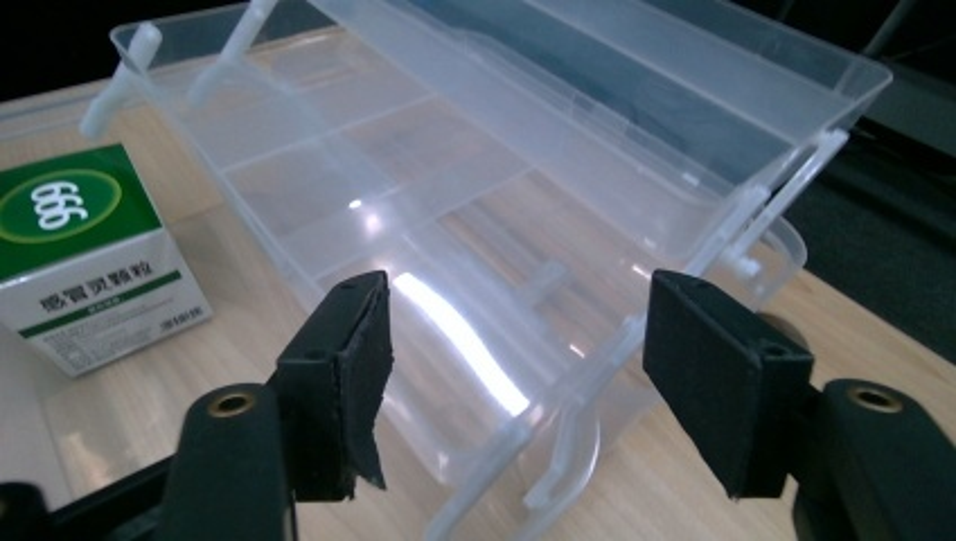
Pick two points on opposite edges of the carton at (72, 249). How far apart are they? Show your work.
Actual size ≈ 11.3 cm
Endpoints: (29, 163), (125, 354)
Size in the image = √((125 - 29)² + (354 - 163)²) = 214 px
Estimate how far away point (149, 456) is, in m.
0.247
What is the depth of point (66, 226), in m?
0.234
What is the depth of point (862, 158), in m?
1.629
